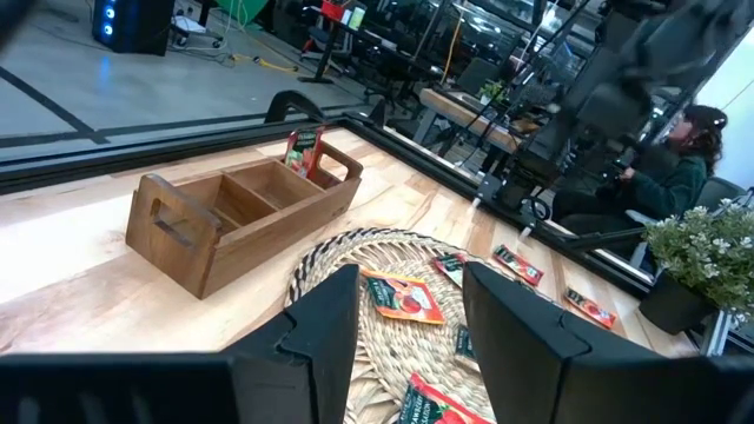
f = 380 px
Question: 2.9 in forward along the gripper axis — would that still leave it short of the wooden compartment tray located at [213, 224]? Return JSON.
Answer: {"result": true}

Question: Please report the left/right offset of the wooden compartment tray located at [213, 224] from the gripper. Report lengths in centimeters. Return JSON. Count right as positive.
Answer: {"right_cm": -12.1}

